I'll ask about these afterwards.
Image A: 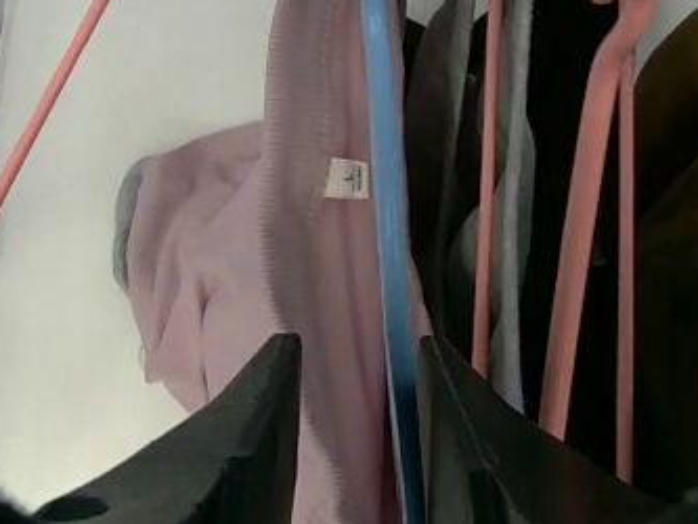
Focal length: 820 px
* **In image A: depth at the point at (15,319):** 20.5 inches
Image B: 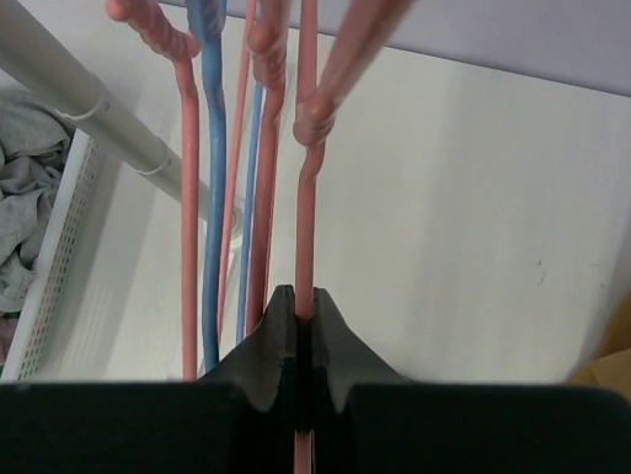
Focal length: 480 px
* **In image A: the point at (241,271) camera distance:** 18.2 inches
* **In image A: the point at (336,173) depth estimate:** 9.4 inches
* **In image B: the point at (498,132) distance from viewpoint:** 20.9 inches
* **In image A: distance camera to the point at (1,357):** 20.3 inches
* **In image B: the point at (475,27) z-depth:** 19.1 inches
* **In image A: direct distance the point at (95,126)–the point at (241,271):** 6.5 inches
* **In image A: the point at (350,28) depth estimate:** 9.2 inches
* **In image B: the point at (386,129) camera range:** 21.1 inches
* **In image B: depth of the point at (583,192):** 20.2 inches
